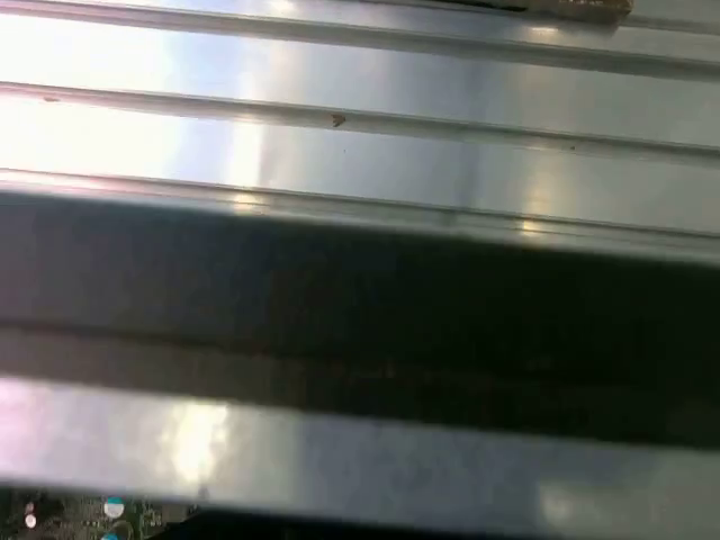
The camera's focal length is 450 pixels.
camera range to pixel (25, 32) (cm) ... 20
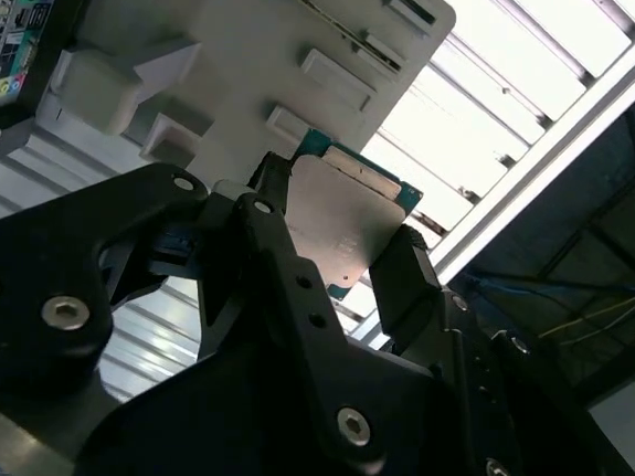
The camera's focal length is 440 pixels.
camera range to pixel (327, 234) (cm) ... 15
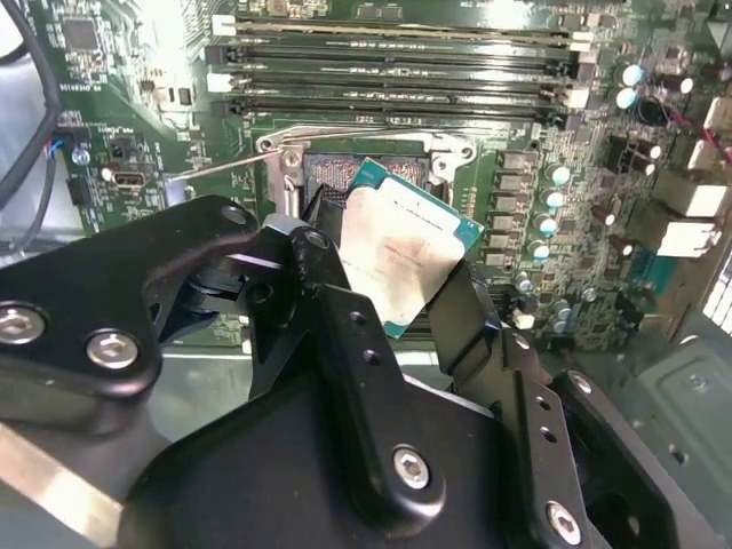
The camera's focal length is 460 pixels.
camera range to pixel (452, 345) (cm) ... 14
